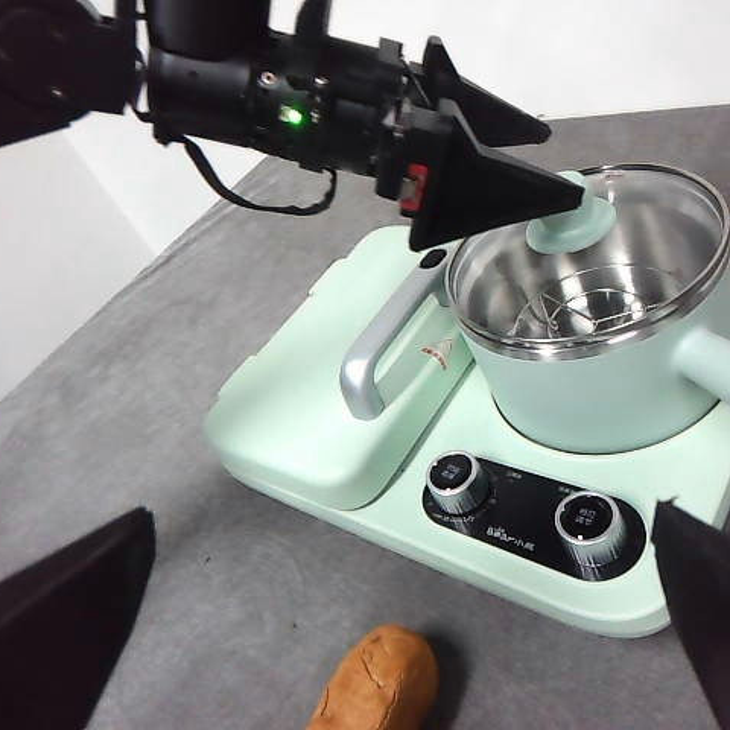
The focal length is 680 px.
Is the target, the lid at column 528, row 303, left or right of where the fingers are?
right
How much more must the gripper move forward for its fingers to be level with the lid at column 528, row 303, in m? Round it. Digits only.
0.32
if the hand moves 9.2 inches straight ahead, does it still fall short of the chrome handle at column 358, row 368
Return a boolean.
True
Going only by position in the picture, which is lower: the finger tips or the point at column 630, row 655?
The point at column 630, row 655
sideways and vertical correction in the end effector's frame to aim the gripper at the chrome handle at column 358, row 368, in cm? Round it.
left 3 / down 9
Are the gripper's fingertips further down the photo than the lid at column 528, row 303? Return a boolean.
True
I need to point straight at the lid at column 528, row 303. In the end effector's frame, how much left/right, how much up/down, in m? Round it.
right 0.08 / down 0.05
